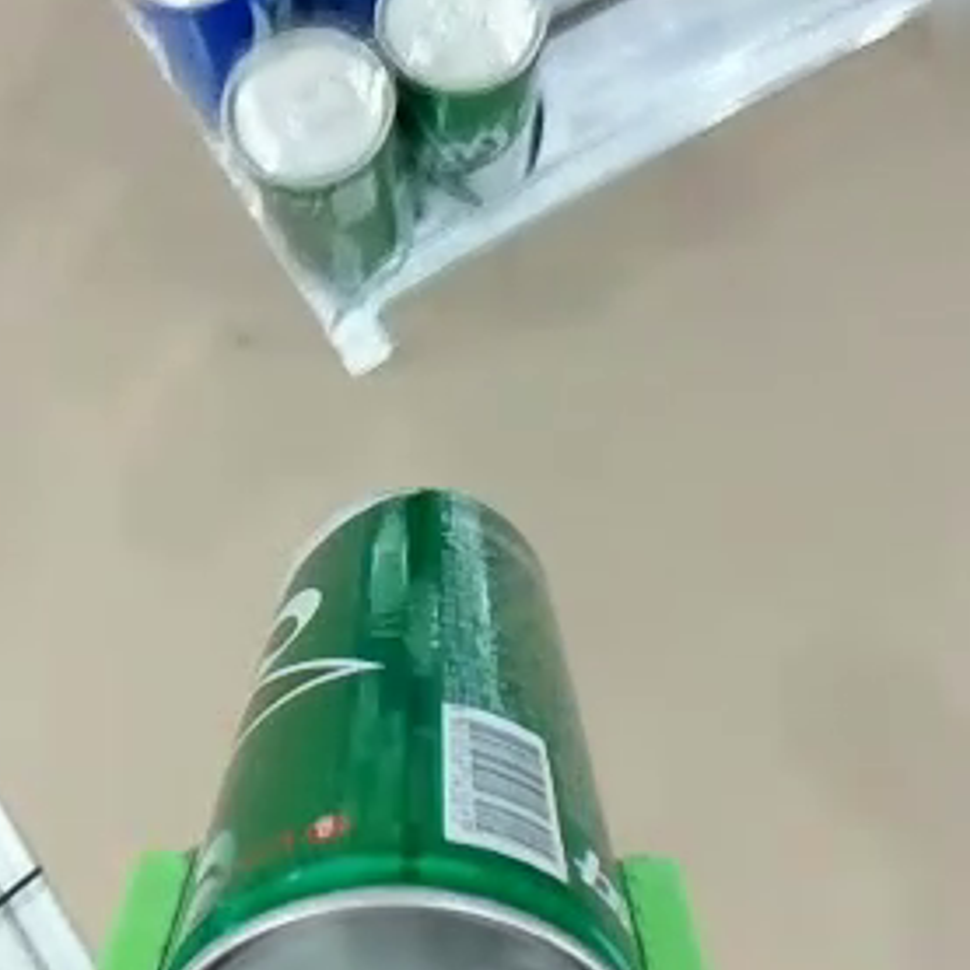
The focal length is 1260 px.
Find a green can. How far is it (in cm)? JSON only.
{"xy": [309, 89], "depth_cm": 36.0}
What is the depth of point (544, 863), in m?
0.111
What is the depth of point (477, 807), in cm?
11.6
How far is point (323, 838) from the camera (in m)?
0.111
